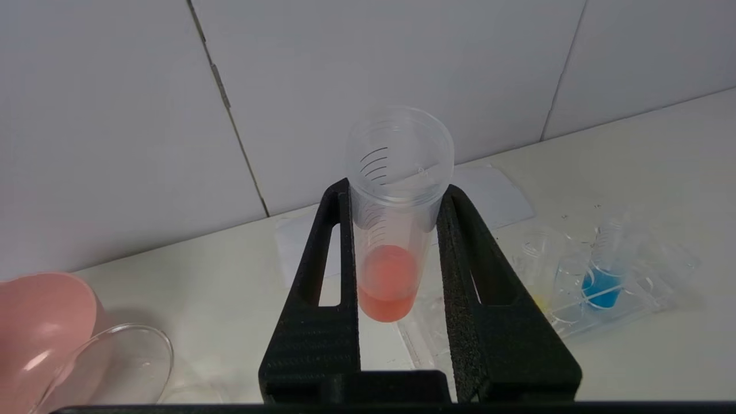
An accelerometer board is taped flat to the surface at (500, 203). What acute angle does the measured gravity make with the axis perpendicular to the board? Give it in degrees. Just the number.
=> 2
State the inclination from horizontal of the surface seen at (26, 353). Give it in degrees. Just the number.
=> 38
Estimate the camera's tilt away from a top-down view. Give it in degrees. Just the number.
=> 43
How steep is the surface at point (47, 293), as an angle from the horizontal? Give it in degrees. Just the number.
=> 65
